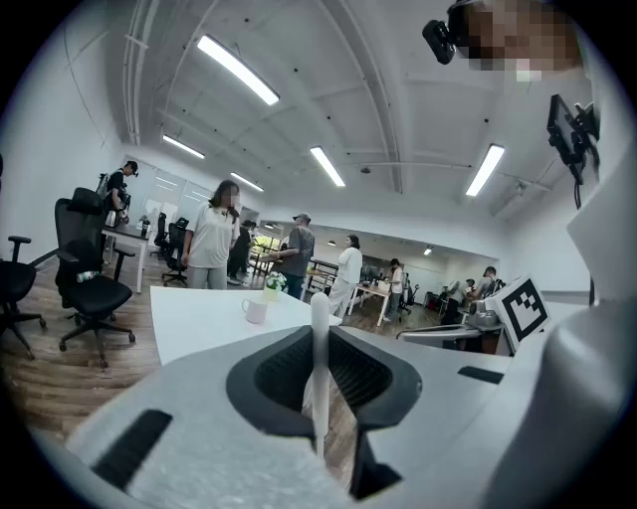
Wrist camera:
Need depth of the point at x=319, y=347 from the camera. (in feet) Answer: 0.3 feet
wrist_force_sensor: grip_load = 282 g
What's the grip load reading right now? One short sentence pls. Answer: The grip load reads 282 g.
If you measured straight from the point at x=256, y=310 to the point at x=319, y=347 with a ruler, what would you get (feet)? Answer: 1.9 feet
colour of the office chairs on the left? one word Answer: Black
camera to the surface at x=365, y=171 distance pls
(in feet) Answer: 7.9 feet
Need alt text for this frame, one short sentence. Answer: Fisheye wrist view of a gripper in front of a table, with people standing around a bright indoor workspace.
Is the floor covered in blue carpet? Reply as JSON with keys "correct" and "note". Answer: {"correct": false, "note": "The floor is brown and looks like wood planks, not blue carpet."}
I'm wondering how far the surface at x=365, y=171 is from the surface at x=334, y=301. (in feet) Answer: 7.7 feet
